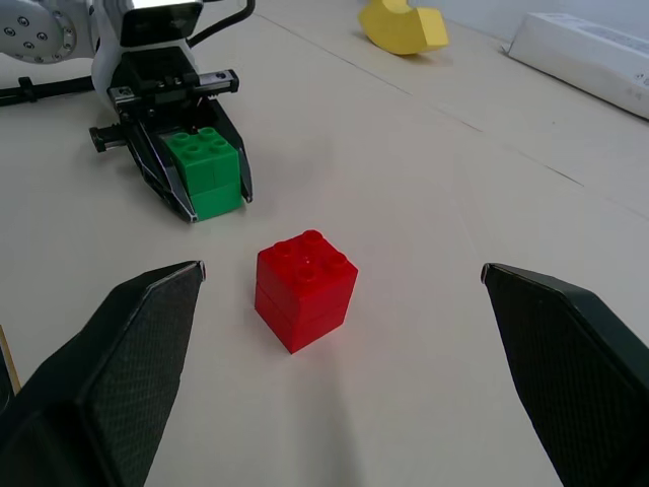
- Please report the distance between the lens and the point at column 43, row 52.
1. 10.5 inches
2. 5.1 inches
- 1
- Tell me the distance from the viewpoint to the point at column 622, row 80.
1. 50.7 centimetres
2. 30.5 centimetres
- 1
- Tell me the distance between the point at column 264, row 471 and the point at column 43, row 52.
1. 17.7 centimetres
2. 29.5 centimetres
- 2
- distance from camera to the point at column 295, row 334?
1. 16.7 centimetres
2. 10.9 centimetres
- 1
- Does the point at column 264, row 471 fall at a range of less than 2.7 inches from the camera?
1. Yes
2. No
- 2
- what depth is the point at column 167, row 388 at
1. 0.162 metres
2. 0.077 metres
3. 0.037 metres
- 2
